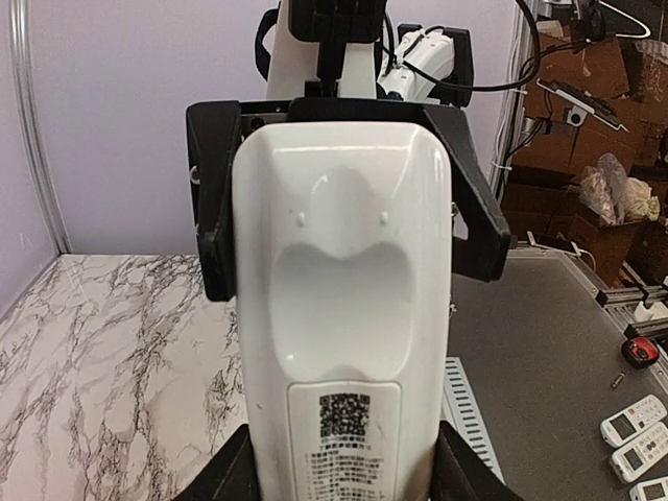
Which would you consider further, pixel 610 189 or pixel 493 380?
pixel 610 189

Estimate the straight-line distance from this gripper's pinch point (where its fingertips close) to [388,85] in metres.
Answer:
0.302

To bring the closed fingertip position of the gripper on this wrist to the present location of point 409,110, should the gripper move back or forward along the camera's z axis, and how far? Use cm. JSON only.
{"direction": "forward", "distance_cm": 3.9}

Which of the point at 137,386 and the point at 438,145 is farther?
the point at 137,386

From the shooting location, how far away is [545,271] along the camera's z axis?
691 millimetres

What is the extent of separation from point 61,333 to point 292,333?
62.3 centimetres

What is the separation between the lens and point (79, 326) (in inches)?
19.11

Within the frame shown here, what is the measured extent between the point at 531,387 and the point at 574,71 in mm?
2141

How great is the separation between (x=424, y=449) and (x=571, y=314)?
65.3 cm

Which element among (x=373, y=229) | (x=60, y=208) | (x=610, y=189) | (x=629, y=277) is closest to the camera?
(x=373, y=229)

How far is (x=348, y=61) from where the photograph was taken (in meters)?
0.187

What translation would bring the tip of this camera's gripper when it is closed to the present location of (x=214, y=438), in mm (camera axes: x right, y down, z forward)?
(-150, 160, 267)

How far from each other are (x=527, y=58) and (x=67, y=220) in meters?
1.079

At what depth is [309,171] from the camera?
69 millimetres

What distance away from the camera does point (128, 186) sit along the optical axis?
64.9cm

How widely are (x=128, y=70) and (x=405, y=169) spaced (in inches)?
27.96

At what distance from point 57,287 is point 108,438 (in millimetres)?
408

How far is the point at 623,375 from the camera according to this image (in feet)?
1.424

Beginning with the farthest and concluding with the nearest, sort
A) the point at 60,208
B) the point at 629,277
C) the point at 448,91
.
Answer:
the point at 629,277 → the point at 60,208 → the point at 448,91

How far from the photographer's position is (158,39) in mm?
505

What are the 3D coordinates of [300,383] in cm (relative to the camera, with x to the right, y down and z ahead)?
(-0.8, 2.6, 6.9)

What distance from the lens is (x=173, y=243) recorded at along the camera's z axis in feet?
2.357

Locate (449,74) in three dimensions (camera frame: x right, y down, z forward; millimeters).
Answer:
(130, -220, 371)

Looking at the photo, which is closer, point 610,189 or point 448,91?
point 448,91

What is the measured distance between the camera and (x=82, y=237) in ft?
2.306

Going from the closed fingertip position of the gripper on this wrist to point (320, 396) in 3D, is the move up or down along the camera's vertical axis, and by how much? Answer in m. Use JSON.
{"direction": "up", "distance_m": 0.025}

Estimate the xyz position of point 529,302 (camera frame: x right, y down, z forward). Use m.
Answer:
(0.359, 0.084, 0.602)
